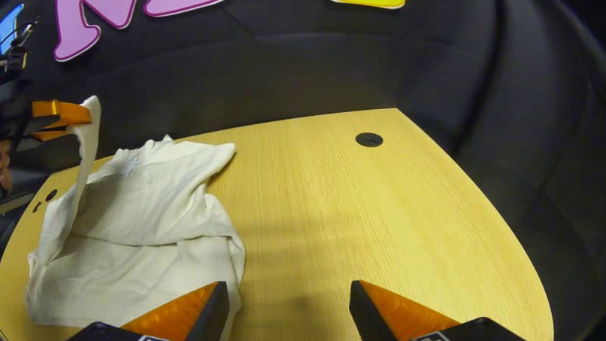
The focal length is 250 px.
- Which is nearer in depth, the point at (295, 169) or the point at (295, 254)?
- Comparing the point at (295, 169) with the point at (295, 254), the nearer to the camera is the point at (295, 254).
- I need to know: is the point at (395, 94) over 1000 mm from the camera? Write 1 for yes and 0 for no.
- 0
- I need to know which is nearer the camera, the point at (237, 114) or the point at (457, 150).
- Of the point at (237, 114) and the point at (457, 150), the one in front from the camera's view is the point at (237, 114).
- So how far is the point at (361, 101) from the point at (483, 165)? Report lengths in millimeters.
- A string stretched from the point at (361, 101) to the point at (483, 165) would measure 401 mm.
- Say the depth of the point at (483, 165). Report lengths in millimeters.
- The depth at the point at (483, 165) is 539 mm.
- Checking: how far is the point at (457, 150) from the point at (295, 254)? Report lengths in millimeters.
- The vector from the point at (457, 150) to the point at (295, 254) has a length of 612 mm.
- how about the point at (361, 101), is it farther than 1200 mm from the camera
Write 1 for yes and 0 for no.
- 0
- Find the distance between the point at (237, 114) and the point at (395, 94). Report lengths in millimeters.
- The 3D distance between the point at (237, 114) and the point at (395, 94) comes to 377 mm.
